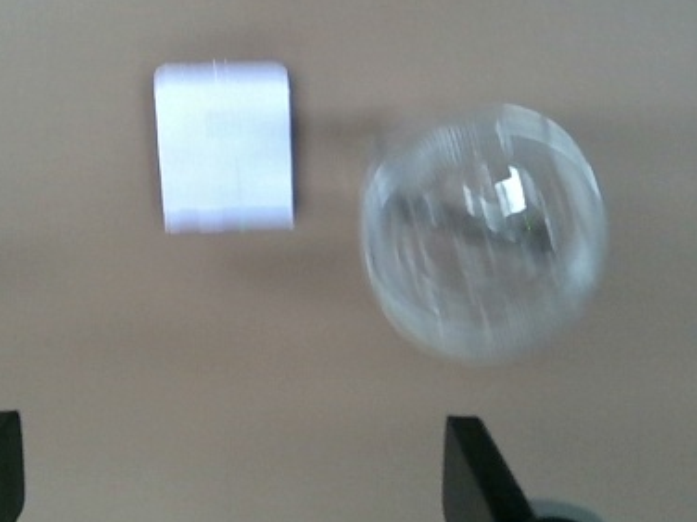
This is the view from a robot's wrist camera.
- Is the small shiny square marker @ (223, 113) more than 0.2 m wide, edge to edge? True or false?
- false
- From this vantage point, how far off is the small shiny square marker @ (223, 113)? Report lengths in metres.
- 0.409 m
